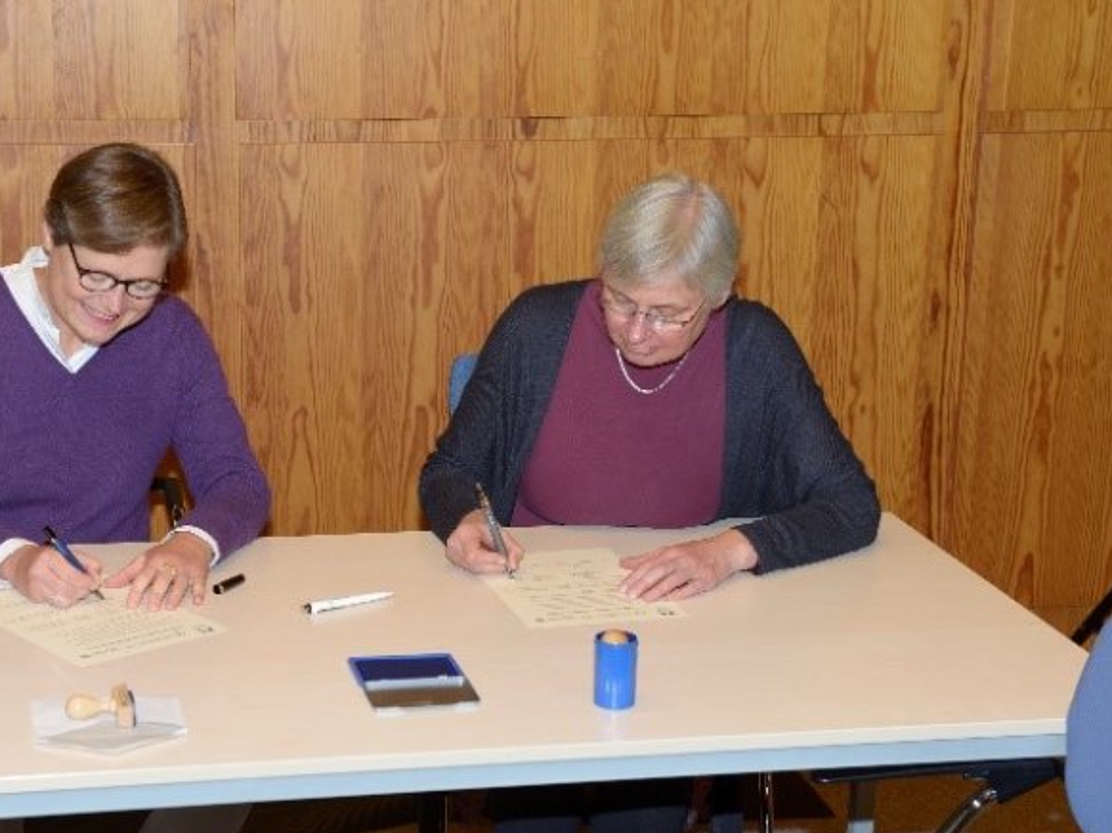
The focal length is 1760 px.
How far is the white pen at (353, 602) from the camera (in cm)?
243.0
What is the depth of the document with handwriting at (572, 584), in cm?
249.6
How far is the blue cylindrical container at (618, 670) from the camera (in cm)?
206.6
